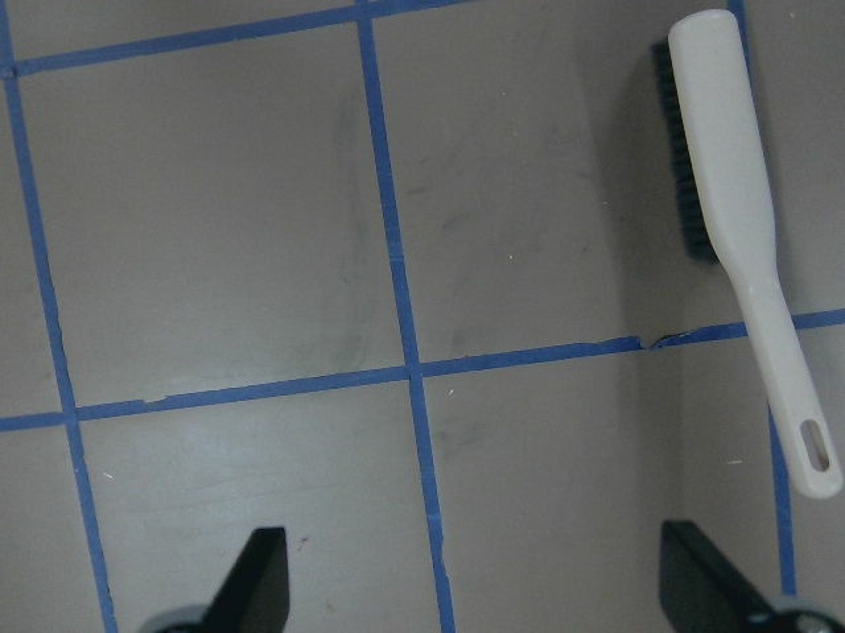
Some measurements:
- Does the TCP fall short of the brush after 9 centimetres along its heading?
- Yes
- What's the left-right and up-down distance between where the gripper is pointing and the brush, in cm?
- 16.0 centimetres to the right; 10.1 centimetres up
